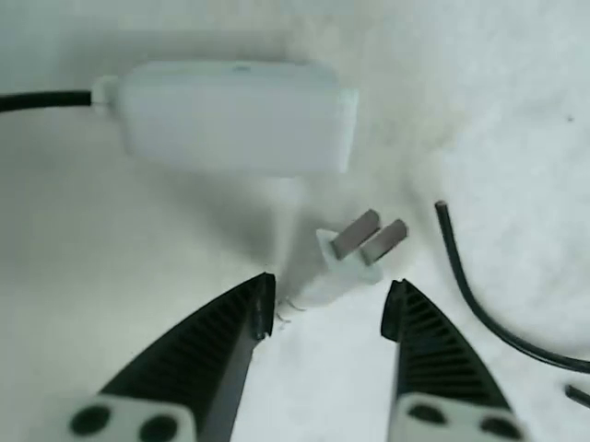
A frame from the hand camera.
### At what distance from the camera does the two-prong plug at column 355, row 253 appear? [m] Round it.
0.12

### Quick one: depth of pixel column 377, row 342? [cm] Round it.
15

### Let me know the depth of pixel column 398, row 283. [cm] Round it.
12

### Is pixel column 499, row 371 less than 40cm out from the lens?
Yes

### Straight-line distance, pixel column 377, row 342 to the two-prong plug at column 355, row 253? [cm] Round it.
5

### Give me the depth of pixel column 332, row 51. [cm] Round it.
12

